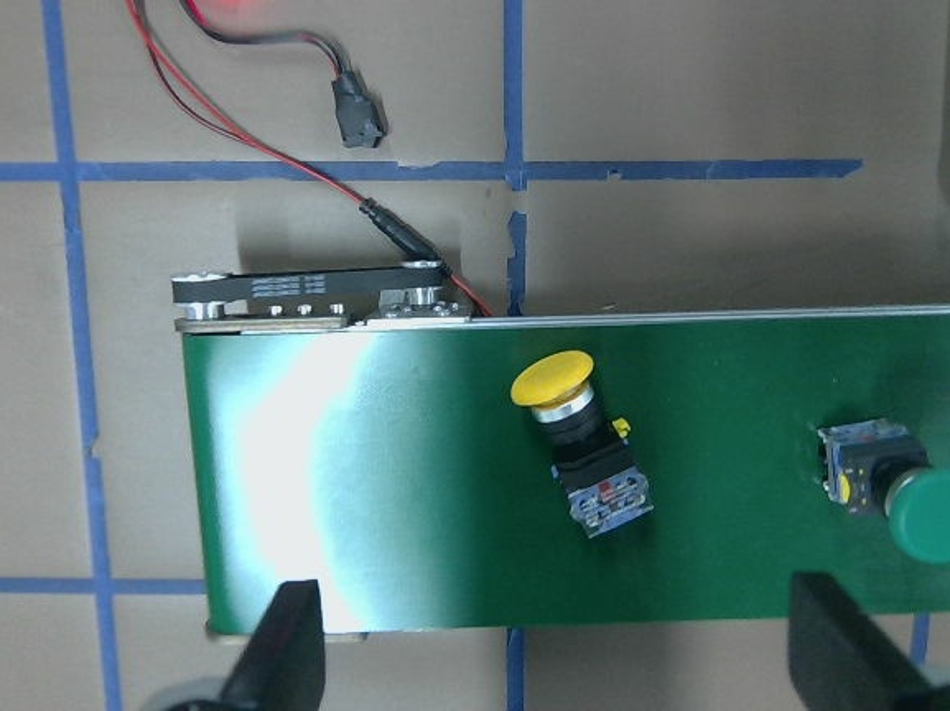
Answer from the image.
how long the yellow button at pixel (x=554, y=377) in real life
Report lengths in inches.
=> 1.6 in
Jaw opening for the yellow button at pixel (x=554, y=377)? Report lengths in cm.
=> 2.1 cm
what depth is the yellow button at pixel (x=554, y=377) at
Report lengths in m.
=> 0.349 m
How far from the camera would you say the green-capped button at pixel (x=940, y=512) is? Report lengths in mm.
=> 324 mm
